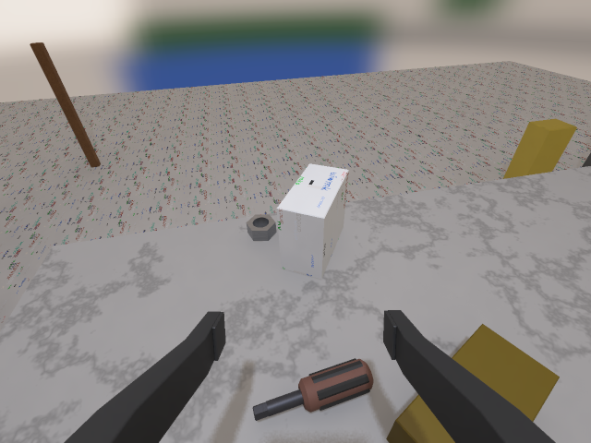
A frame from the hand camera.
Q: Has the box at (492, 369) got more than 3.6 inches of space between it and the camera?
A: Yes.
Q: Taking depth into account, what's the distance between pixel (457, 298) and pixel (369, 152)?
A: 88.8 inches.
Q: Say the depth of pixel (304, 168).
A: 88.4 inches.
